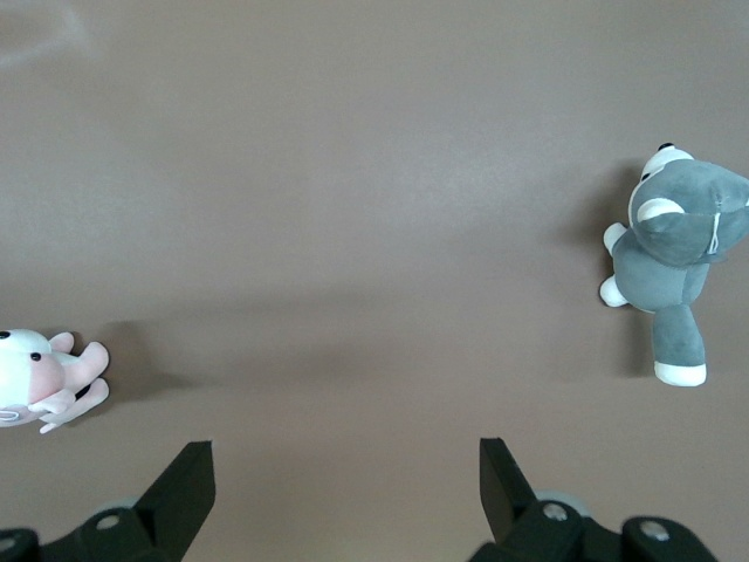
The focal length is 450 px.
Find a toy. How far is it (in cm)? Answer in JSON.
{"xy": [42, 377], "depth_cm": 53.9}
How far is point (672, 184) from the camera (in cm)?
46.4
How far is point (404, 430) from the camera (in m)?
0.654
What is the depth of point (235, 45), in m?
0.603
